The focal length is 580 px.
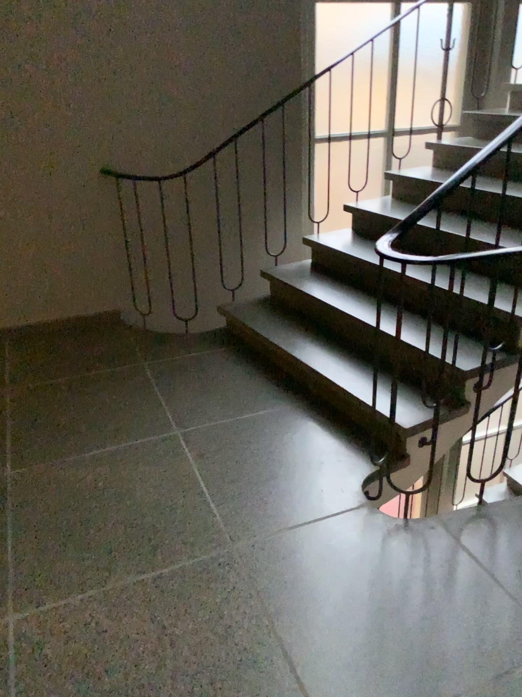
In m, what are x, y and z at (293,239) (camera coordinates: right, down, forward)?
(0.22, -0.67, 3.79)

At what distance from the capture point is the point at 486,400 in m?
1.87

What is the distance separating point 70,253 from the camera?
3.41 meters

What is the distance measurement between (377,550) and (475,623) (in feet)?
1.15

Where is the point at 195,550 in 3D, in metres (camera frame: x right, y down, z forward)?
(-0.21, 0.67, 1.85)

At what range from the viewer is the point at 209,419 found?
2.57 metres

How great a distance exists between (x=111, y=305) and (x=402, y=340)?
200cm

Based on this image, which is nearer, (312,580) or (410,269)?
(312,580)

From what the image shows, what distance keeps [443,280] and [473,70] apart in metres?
2.34

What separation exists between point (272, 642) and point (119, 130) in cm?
276

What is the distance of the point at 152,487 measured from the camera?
215 centimetres

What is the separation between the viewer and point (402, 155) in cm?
401

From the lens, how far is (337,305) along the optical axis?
2920 millimetres

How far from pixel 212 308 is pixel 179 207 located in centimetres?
65

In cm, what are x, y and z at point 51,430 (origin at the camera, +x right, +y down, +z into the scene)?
(-91, 39, 252)

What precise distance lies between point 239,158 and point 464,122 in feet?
5.43

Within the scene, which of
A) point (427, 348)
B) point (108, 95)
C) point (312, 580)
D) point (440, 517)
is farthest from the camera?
point (108, 95)

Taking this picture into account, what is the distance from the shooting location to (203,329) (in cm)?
348

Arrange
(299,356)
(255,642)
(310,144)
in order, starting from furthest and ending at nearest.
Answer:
(310,144) > (299,356) > (255,642)

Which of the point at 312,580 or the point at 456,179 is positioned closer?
the point at 312,580

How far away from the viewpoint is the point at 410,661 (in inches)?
58.3

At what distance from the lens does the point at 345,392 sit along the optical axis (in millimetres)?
2443

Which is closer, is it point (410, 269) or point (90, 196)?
point (410, 269)
